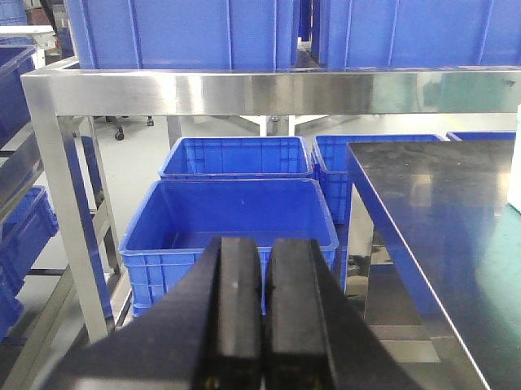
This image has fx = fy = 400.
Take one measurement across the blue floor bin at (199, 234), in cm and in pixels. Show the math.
Real span ≈ 42.9 cm
Opposite edges: (122, 254), (324, 204)
Apparent span = √((324 − 122)² + (254 − 204)²) = 208 px
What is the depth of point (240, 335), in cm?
8.1
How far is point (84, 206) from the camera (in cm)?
63.7
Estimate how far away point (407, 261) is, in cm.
35.2
